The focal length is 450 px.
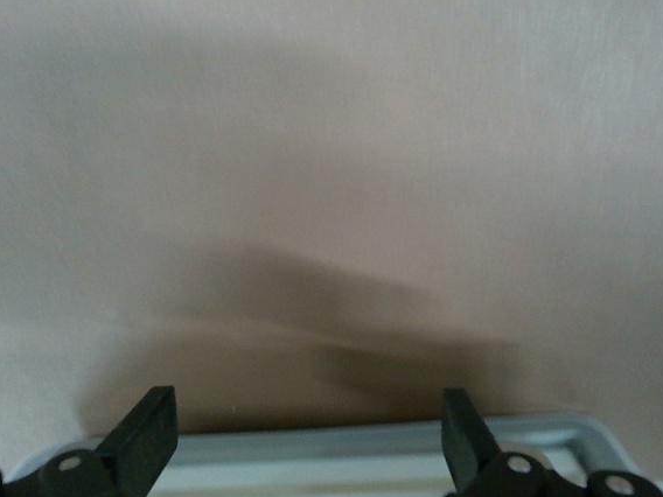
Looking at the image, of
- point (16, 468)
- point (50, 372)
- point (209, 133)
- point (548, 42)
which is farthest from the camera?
point (16, 468)

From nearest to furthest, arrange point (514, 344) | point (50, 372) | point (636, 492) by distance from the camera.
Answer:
1. point (636, 492)
2. point (514, 344)
3. point (50, 372)

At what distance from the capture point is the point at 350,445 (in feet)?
0.71

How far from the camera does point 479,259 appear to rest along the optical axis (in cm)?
18.5

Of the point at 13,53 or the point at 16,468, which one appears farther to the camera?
the point at 16,468

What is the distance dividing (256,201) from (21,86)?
0.10 metres

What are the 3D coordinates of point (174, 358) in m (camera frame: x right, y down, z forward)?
(-0.075, 0.053, 0.218)

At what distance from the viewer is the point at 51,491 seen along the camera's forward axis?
0.10 metres

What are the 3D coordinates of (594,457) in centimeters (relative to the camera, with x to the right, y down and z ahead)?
(11.5, 9.2, 19.5)

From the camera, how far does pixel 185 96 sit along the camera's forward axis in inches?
6.63

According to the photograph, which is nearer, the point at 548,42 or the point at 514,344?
the point at 548,42

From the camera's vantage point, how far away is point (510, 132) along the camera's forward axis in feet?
0.54

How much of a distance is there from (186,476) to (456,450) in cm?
14.2

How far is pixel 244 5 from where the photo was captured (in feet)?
0.51

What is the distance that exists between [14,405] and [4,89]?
0.533 ft

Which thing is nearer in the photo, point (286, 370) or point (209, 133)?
point (209, 133)

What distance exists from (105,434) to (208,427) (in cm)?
5.8

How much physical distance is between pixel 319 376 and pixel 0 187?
16.1 cm

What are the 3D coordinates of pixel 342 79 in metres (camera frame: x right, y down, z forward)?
(0.004, -0.061, 0.162)

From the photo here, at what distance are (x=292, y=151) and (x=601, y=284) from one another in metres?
0.14

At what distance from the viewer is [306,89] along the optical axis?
0.537ft

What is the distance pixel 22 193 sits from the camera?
18.9 centimetres

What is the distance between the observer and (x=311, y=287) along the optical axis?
197 mm
